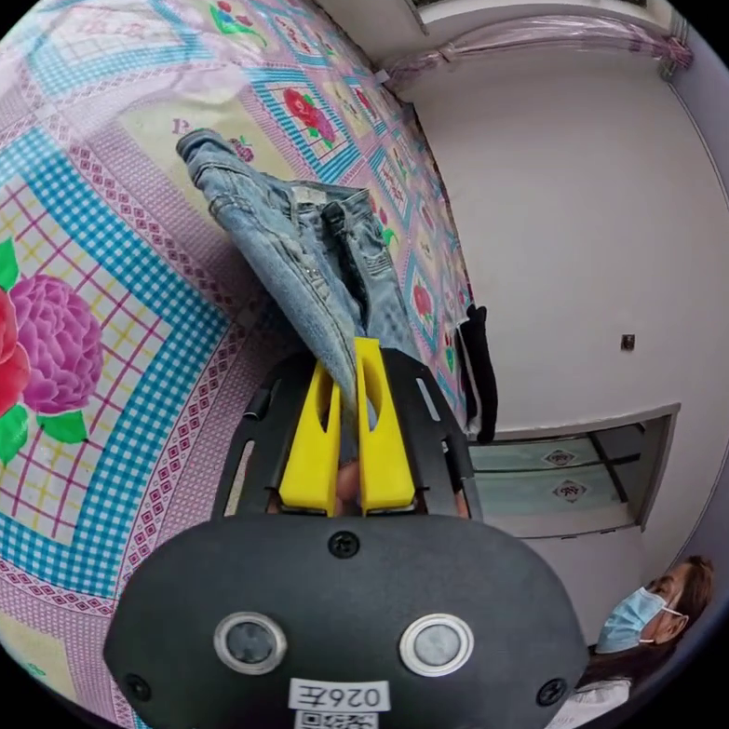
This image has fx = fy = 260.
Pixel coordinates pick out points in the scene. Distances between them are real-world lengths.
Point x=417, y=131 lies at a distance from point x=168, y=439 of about 193 centimetres.
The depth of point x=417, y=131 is 124 centimetres.
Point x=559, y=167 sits 96 centimetres from the camera.
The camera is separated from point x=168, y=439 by 16 centimetres.
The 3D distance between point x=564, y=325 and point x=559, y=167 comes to 92 centimetres.
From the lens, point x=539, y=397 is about 144 centimetres away.
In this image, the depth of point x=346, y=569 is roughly 4 centimetres.
